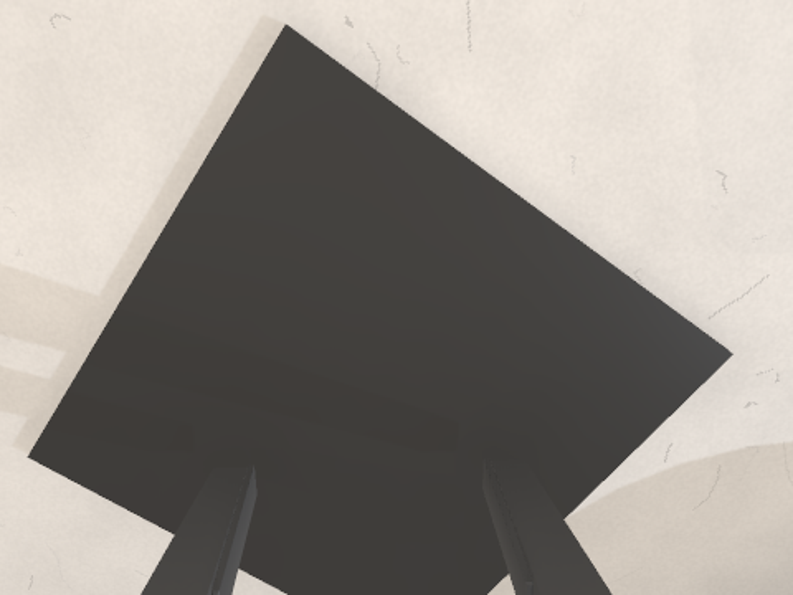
find the forward offset of the tile from the fingertips along the gripper's pointing direction
=> 0.6 centimeters
For alignment with pixel (137,580), would you move the gripper left or right?
[a] right
[b] left
=> b
Tool tip moves 3 centimeters along its heading. Still short of pixel (137,580) afterwards?
[a] Yes
[b] No
=> b
